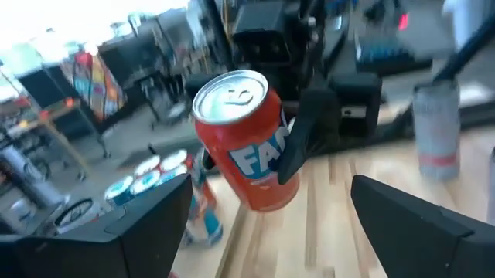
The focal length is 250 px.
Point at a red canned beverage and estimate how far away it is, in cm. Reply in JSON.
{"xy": [240, 119], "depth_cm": 15.5}
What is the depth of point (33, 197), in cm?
279.4
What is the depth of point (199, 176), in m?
0.439
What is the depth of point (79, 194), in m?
3.188
